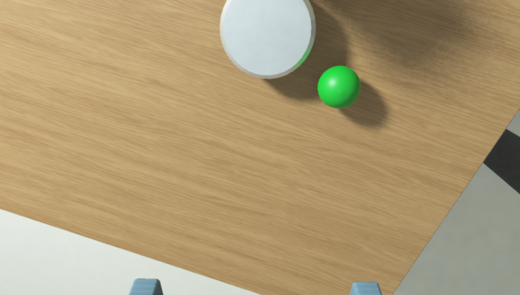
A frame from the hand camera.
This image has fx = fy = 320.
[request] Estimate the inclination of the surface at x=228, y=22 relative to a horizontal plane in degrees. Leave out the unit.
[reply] 0
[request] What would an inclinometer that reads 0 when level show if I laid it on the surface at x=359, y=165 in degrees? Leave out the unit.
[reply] 0
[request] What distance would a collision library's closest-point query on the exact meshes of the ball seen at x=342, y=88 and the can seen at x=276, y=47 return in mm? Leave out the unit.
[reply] 23
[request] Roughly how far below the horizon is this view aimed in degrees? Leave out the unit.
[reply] 66
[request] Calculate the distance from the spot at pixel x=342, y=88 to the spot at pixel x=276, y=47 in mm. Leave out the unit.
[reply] 69
